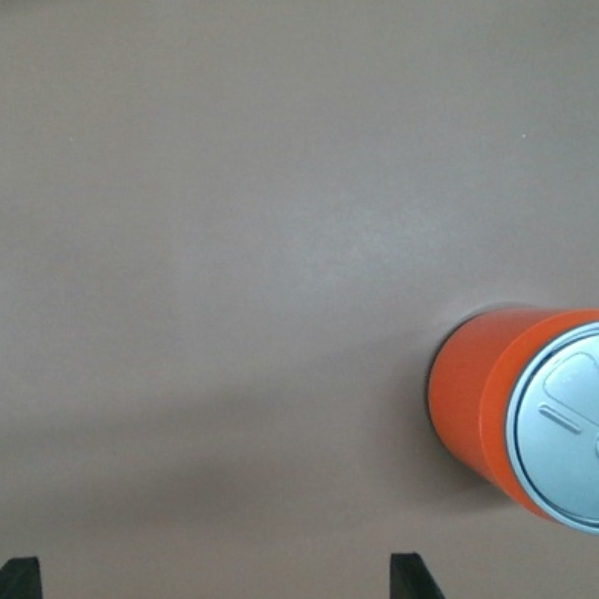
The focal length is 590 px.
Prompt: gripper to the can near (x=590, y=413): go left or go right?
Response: Right!

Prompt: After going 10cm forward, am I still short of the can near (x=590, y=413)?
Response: yes

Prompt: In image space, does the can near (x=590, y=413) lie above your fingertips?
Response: Yes

